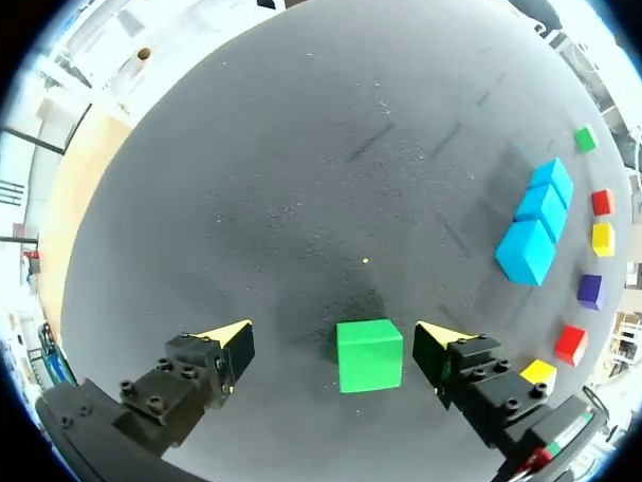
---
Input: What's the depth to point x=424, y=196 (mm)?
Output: Approx. 122 mm
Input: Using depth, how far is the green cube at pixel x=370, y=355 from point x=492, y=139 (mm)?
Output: Approx. 174 mm
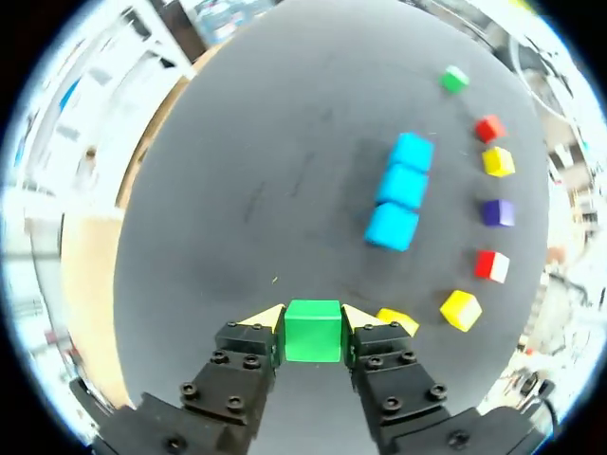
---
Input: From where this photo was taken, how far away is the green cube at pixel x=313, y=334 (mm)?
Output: Approx. 91 mm
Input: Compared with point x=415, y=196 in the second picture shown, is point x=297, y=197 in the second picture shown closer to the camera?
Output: No
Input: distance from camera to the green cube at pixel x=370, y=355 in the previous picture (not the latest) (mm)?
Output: Approx. 88 mm
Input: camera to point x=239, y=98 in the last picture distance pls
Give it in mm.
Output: Approx. 186 mm
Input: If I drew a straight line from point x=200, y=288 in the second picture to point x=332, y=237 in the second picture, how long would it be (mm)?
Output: Approx. 145 mm
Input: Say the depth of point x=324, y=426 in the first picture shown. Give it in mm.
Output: Approx. 116 mm
